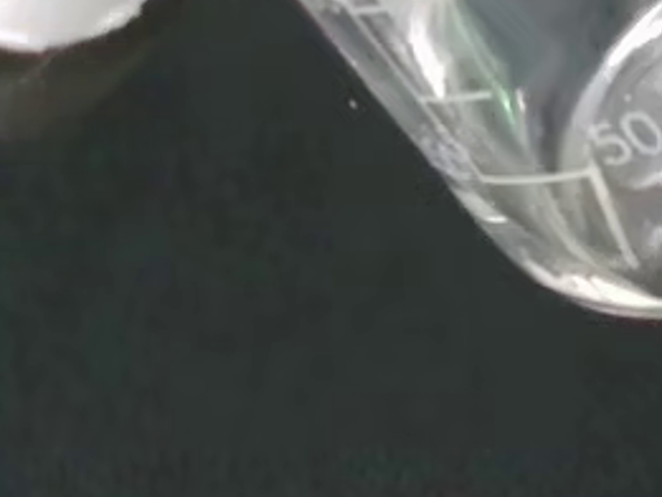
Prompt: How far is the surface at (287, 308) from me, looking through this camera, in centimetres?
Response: 23.1 centimetres

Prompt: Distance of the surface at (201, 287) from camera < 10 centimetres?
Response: no

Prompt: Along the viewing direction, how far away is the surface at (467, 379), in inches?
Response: 8.9 inches

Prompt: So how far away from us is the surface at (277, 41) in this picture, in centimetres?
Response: 23.9 centimetres

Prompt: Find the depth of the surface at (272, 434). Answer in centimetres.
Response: 22.8 centimetres

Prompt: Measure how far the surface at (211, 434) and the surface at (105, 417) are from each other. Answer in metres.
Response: 0.016 metres

